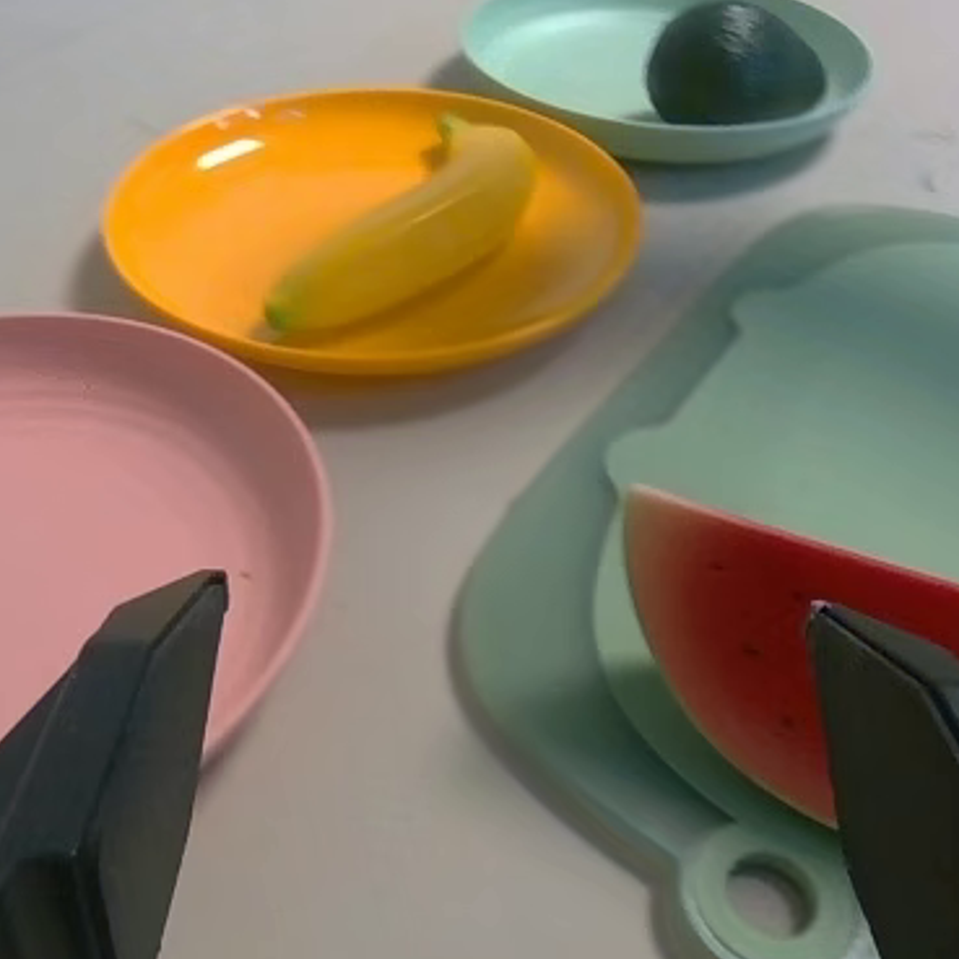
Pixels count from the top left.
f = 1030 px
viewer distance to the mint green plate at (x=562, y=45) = 54 cm
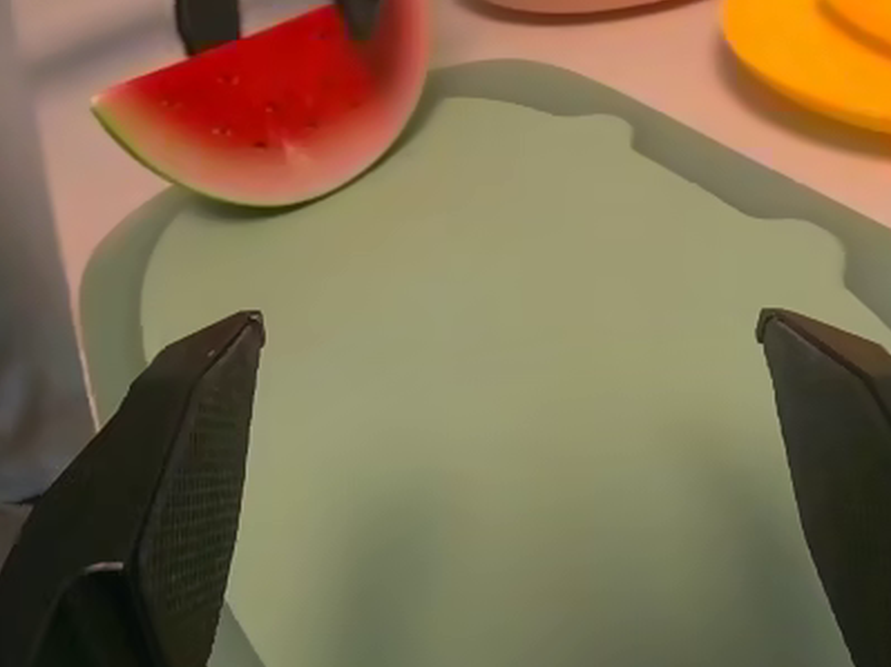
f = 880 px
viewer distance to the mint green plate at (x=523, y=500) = 21 cm
